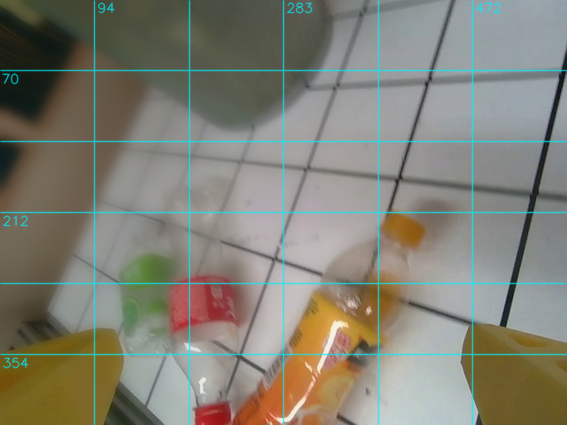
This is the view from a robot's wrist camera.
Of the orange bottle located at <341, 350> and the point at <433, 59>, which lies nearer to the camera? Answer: orange bottle located at <341, 350>
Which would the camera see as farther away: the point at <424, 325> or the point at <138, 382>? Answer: point at <138, 382>
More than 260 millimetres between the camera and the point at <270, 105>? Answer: Yes.
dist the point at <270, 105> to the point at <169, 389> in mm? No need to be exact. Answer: 331
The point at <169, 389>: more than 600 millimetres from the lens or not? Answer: No.
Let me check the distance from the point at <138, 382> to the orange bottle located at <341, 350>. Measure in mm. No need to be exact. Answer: 288
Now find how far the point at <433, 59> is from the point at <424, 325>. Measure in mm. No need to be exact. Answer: 242
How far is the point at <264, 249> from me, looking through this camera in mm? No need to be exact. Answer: 364
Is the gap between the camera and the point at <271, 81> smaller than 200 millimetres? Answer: No.
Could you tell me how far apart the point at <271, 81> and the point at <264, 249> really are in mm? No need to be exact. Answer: 181
